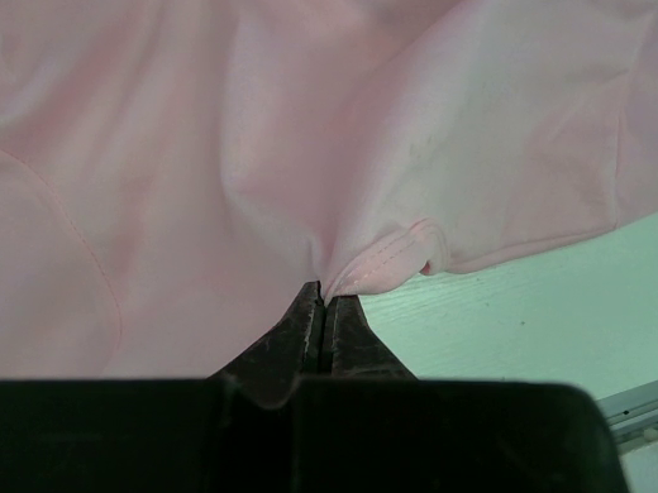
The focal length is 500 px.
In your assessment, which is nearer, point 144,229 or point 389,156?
point 389,156

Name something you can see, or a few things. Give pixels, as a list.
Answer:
- hem (385,263)

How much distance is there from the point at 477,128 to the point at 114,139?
0.187 meters

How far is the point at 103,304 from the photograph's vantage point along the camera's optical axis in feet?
0.833

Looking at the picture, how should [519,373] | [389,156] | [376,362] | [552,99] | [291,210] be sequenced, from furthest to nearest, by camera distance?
[519,373] → [552,99] → [291,210] → [389,156] → [376,362]

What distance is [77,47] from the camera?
23.6 cm

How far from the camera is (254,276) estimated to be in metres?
0.264

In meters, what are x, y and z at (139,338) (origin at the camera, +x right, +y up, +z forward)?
(-0.097, -0.047, 0.260)

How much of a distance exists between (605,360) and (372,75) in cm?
24.3

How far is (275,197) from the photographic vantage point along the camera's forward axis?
0.817 ft

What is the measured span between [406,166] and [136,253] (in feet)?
0.464

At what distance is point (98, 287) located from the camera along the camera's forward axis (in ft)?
0.828

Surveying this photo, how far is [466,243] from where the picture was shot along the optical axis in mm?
278

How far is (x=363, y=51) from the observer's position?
26.1cm

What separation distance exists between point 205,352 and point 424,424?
9.83 inches

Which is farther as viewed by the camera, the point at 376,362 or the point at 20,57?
the point at 20,57

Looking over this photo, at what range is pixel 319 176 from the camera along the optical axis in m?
0.253

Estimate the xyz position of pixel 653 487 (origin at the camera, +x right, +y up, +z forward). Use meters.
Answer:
(0.234, -0.174, 0.347)
